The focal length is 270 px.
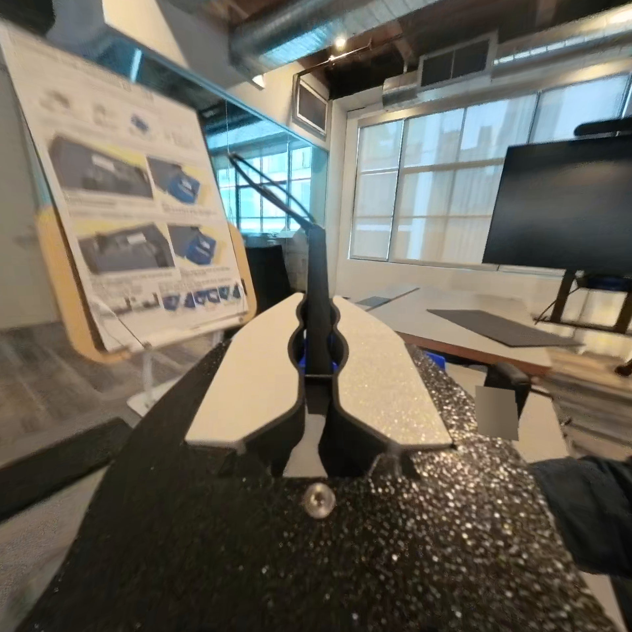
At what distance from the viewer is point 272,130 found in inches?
161.89

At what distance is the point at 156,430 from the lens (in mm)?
66

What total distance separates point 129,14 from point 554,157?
3.36 m

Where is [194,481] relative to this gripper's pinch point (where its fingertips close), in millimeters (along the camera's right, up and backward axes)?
(-26, -44, 88)

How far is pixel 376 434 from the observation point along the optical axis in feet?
0.21

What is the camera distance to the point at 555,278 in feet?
10.41

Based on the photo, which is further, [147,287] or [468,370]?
[468,370]

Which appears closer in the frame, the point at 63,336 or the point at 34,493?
the point at 34,493

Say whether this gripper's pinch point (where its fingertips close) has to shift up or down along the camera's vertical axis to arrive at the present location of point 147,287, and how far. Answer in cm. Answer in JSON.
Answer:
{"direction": "up", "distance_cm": 3.7}

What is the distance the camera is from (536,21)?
2.52 meters

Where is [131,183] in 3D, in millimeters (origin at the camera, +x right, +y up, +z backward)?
(-299, 215, -430)

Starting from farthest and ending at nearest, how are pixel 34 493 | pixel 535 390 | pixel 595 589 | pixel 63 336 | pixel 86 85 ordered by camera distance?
pixel 63 336 → pixel 535 390 → pixel 86 85 → pixel 34 493 → pixel 595 589

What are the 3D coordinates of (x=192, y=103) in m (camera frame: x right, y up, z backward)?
(-1.990, 3.416, -4.270)

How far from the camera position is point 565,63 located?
2419mm

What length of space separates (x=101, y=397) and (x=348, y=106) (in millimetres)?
4731

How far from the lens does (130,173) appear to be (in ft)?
1.41

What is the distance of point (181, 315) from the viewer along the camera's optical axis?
0.47m

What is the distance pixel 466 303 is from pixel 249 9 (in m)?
3.52

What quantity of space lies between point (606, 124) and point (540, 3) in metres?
1.56

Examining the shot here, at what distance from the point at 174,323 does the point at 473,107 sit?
14.962 ft

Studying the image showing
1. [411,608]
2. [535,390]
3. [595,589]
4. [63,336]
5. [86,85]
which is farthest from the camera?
[63,336]

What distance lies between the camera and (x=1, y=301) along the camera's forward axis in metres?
2.60

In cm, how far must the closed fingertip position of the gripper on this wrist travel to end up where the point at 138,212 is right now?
44.0

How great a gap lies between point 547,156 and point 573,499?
277.1 centimetres

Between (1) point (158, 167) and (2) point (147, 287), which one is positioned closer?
(2) point (147, 287)

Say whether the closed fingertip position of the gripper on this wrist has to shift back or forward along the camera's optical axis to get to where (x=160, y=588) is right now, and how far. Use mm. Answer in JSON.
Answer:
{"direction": "back", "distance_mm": 104}

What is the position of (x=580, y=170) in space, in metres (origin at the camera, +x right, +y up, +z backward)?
(1.991, 1.099, -1.996)
